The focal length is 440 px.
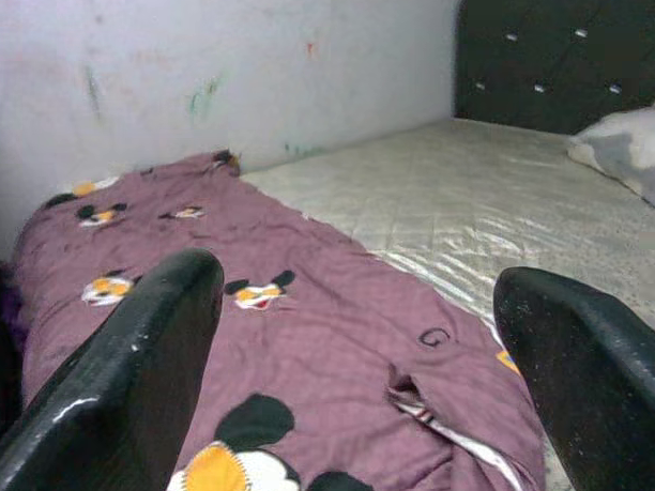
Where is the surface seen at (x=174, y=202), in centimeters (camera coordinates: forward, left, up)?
(121.1, 42.1, 11.8)

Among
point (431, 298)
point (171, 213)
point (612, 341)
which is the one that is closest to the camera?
point (612, 341)

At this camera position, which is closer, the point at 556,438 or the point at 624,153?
the point at 556,438

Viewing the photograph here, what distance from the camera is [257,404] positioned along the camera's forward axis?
57.4 centimetres

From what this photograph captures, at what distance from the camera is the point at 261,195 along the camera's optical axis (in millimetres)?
1263

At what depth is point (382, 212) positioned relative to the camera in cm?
112.2

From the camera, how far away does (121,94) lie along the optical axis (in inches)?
50.33

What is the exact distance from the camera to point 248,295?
2.654 ft

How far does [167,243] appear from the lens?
3.353 feet

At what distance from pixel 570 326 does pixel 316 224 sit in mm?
979

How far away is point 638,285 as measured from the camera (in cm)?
75.1

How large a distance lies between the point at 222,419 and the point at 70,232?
780mm

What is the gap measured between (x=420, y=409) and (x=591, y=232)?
2.170 feet

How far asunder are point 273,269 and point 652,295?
678mm

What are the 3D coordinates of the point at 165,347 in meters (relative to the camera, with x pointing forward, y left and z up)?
(0.069, 0.026, -0.016)

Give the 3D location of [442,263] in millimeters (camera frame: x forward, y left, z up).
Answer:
(873, -231, -37)

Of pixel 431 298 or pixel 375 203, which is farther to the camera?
pixel 375 203

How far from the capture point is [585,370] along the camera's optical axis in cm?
7.0

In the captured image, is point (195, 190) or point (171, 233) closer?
point (171, 233)

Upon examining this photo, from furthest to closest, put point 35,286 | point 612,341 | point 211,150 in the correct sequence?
point 211,150, point 35,286, point 612,341

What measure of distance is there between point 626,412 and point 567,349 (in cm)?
1.5

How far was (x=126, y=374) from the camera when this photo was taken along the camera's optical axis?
60mm

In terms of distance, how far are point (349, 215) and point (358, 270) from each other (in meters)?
0.310
